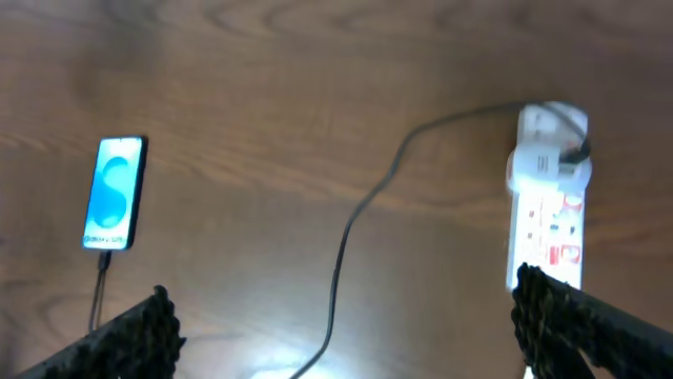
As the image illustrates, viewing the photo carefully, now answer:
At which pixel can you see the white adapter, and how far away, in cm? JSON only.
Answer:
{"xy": [547, 133], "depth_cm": 36.2}

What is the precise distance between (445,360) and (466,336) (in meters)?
0.034

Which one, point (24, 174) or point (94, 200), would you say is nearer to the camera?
point (94, 200)

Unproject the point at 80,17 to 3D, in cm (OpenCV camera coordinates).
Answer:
(-41.5, -28.0, 55.5)

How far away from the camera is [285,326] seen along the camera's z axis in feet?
1.310

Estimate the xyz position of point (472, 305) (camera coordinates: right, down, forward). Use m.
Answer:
(0.151, 0.128, 0.368)

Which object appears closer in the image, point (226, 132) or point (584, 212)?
point (584, 212)

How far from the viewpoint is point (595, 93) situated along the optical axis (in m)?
0.390

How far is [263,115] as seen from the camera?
1.508 feet

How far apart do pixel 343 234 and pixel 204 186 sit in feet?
0.647

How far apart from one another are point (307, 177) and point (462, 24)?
27.9 cm

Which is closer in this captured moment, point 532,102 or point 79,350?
point 79,350

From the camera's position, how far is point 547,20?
16.45 inches

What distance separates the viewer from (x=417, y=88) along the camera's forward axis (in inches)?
16.90

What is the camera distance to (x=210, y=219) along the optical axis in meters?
0.443

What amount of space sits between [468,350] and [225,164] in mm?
364

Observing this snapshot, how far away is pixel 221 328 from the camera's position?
41.3 cm

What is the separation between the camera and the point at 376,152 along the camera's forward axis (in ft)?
1.385
